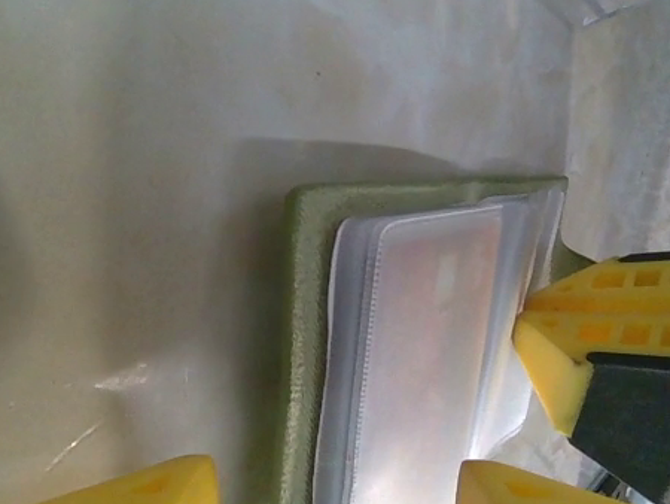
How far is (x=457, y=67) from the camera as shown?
0.146m

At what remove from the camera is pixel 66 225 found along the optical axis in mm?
78

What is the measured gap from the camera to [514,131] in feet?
0.588

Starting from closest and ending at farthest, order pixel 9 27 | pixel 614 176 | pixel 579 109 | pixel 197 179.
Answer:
1. pixel 9 27
2. pixel 197 179
3. pixel 579 109
4. pixel 614 176

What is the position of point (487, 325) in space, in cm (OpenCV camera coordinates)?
(4.5, 2.2, 17.3)

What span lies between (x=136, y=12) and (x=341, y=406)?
74mm

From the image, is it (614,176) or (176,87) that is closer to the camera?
(176,87)

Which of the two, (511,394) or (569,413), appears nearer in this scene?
(569,413)

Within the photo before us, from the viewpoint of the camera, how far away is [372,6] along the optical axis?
0.117 m

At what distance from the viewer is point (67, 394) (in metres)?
0.083

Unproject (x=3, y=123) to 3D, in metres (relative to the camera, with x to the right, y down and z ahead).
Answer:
(-0.039, -0.015, 0.070)

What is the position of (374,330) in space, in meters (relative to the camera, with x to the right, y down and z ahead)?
(0.007, 0.015, 0.111)

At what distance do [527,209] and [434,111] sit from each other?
5.8 centimetres

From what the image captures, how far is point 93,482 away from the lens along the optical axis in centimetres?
8.9

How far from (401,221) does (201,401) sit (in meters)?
0.049

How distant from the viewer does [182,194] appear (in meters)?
0.091

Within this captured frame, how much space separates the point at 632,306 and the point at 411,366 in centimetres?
10.0

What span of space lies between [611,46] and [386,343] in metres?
0.182

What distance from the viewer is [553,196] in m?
0.212

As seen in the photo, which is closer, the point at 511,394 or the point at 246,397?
the point at 246,397

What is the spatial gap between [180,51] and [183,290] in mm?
37

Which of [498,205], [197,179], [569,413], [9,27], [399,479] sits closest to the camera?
[9,27]

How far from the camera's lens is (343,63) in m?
0.114
